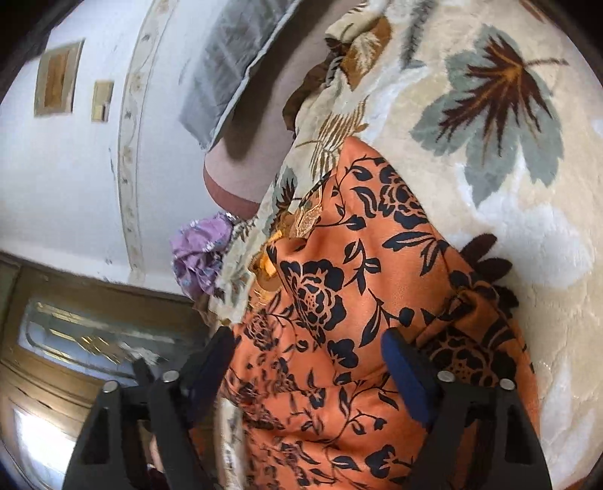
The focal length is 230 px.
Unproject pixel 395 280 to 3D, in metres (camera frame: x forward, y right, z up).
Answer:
(0.141, 0.057, -0.010)

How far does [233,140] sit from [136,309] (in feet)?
3.800

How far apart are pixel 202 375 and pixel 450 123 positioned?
0.667 feet

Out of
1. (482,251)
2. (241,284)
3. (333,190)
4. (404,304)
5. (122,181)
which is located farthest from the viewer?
(122,181)

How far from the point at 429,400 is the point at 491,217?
0.099 m

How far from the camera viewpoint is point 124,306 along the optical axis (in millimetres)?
1028

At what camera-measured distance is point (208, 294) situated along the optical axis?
79.7cm

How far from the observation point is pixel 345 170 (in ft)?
0.658

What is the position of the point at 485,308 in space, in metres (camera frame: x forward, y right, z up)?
(0.085, 0.086, -0.020)

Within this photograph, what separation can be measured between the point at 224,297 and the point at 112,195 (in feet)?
2.378

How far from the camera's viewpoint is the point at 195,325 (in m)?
1.212

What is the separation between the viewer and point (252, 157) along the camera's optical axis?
1.491 feet

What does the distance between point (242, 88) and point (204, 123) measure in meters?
0.100

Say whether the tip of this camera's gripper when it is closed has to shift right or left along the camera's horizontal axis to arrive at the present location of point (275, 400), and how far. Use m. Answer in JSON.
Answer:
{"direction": "left", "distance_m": 0.043}

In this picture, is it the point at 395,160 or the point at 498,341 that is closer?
the point at 498,341

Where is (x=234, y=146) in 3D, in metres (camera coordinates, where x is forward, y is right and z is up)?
(0.444, -0.157, 0.261)

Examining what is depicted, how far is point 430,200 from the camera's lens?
13.7 cm

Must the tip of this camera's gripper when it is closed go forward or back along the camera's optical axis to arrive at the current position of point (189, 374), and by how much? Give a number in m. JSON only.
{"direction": "back", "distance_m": 0.053}

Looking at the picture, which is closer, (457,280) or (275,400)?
(457,280)

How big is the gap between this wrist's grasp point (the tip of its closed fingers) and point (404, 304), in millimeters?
60

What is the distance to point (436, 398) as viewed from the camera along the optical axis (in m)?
0.064

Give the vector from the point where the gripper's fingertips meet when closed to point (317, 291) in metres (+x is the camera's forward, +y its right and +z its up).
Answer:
(0.047, 0.008, 0.016)

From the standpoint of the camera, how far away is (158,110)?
52.8 cm

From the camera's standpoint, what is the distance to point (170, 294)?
121.3 centimetres

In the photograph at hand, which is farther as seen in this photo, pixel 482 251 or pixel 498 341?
pixel 482 251

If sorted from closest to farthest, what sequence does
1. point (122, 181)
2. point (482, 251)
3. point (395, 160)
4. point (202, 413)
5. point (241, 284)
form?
point (202, 413) → point (482, 251) → point (395, 160) → point (241, 284) → point (122, 181)

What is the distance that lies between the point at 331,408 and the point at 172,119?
2.849 feet
